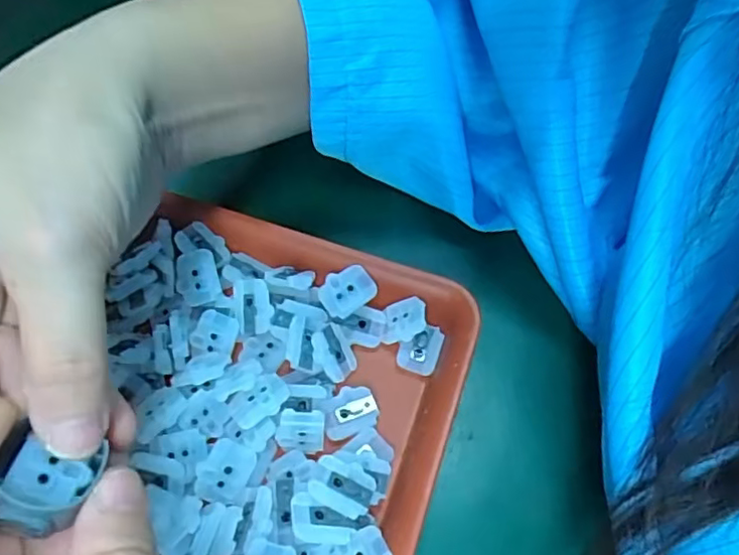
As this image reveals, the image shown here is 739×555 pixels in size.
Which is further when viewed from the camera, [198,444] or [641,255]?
[198,444]

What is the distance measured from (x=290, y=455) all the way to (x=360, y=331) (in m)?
0.056

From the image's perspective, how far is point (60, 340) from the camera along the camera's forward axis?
14.1 centimetres

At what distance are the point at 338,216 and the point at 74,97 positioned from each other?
150 millimetres

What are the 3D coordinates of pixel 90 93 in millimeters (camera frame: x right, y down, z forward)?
(-72, -47, 155)

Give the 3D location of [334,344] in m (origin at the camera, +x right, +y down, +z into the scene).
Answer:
(-0.013, 0.026, 0.232)

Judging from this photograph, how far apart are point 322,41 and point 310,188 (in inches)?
3.20

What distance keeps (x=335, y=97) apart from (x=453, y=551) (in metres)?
0.171

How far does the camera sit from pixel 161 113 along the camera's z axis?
0.589 feet

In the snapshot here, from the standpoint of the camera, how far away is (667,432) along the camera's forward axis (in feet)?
0.582

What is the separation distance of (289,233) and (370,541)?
123mm

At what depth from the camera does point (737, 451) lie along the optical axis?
17.0 centimetres

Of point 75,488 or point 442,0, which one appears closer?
point 75,488

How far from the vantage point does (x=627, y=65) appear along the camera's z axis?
22.3 cm

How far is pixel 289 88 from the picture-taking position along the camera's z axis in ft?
0.723

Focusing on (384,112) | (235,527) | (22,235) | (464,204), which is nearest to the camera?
(22,235)

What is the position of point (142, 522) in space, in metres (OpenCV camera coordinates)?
(-0.055, 0.059, 0.145)

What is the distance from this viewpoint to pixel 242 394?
0.217 metres

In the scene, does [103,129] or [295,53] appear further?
[295,53]

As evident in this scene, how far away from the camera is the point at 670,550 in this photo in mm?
179

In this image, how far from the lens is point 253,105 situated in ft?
0.694

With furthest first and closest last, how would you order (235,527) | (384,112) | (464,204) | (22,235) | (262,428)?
(464,204) → (384,112) → (262,428) → (235,527) → (22,235)

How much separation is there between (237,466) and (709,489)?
0.145m
